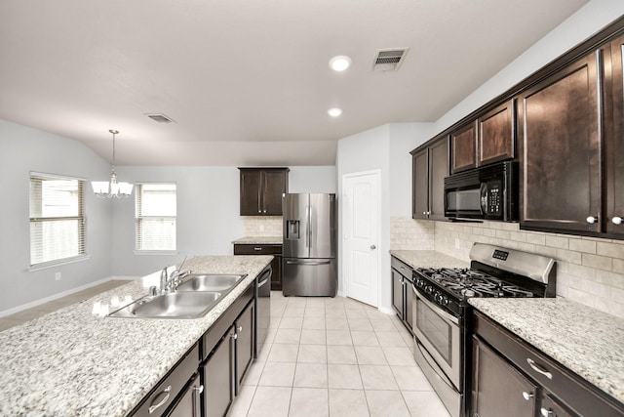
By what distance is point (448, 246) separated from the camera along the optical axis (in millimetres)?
3178

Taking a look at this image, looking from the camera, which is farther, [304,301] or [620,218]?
[304,301]

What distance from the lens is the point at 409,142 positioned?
3.59 metres

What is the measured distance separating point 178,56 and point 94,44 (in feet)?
1.83

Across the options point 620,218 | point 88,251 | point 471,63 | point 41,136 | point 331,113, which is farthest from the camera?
point 88,251

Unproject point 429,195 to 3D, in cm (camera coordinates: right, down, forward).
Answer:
(137, -15, 295)

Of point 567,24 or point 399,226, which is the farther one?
point 399,226

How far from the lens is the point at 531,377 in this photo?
1175 millimetres

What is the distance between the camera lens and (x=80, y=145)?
15.1 ft

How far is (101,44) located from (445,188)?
3.07 m

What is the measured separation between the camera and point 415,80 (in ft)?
7.84

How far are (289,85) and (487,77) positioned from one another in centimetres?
185

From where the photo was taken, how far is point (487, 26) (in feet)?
5.48

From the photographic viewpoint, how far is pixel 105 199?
17.1 ft

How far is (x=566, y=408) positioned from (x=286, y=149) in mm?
4493

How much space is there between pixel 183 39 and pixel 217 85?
691 millimetres

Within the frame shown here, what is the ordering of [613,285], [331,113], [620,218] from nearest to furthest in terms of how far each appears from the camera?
[620,218]
[613,285]
[331,113]

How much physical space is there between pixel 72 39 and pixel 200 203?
3.88 metres

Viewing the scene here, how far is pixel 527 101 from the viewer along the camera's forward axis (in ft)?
5.05

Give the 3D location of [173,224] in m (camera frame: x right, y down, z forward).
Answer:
(-3.01, 0.34, 5.48)

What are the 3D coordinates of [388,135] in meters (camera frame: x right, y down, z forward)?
(1.08, -1.03, 3.59)

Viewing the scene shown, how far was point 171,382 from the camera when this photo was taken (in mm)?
1039

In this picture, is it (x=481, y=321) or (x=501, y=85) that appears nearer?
(x=481, y=321)
